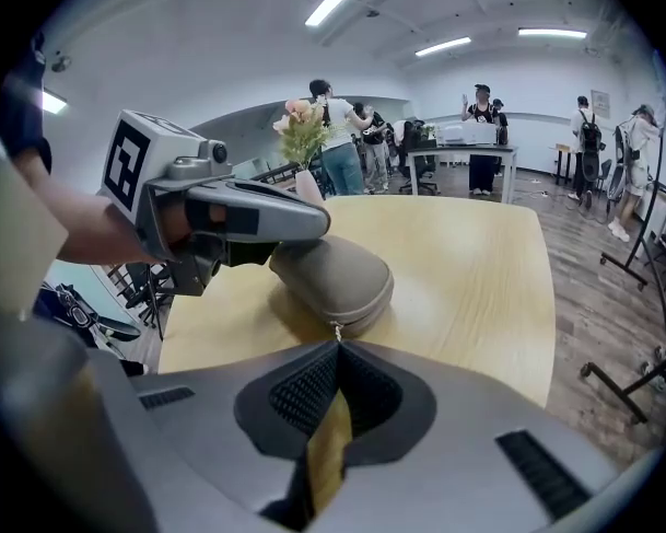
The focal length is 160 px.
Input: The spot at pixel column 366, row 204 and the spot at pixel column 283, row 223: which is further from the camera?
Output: the spot at pixel column 366, row 204
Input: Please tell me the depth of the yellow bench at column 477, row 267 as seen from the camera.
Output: 15.4 cm
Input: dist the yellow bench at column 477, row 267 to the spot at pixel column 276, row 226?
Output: 21.4 cm
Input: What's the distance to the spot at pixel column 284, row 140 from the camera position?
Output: 34.7 cm
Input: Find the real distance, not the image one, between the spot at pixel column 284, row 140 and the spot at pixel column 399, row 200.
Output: 33.1 cm
